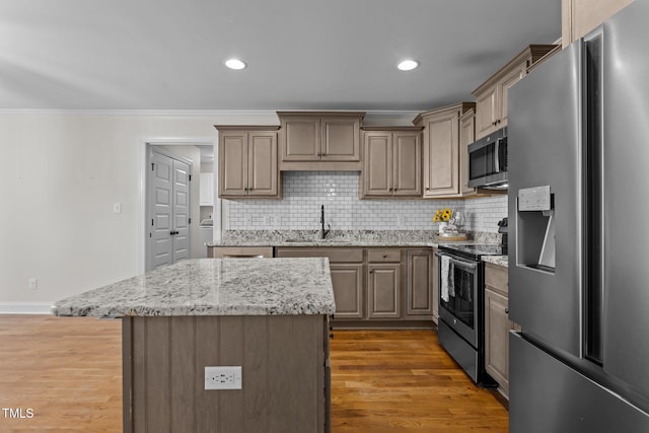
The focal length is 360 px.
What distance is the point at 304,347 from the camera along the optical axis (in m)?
1.13

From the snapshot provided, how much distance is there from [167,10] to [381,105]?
2.49 m

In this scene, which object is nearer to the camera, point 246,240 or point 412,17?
point 412,17

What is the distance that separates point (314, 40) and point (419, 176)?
203 cm

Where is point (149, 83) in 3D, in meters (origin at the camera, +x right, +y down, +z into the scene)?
(-1.70, -1.29, 3.49)

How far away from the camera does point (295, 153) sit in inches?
158

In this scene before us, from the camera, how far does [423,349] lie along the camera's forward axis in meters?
3.24

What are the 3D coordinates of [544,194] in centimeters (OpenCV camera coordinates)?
(66, -7, 108)

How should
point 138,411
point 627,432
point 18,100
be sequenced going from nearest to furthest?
point 627,432
point 138,411
point 18,100

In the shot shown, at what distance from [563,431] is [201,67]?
333 centimetres

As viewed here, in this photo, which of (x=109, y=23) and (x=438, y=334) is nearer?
(x=109, y=23)

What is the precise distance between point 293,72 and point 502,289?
243cm

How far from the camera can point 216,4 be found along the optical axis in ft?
7.22

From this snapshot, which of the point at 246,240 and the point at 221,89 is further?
the point at 246,240

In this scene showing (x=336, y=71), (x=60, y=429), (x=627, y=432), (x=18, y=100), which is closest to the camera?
(x=627, y=432)

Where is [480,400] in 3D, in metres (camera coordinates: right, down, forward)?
(1.02, 1.20, 2.34)

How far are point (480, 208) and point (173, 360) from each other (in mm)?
3602

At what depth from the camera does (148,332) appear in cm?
112

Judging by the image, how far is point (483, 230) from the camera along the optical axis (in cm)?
386

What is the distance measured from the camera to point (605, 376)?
0.89 metres

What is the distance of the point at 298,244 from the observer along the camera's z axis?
3.69 metres

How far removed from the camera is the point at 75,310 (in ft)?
3.45

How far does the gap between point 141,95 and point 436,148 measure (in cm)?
322
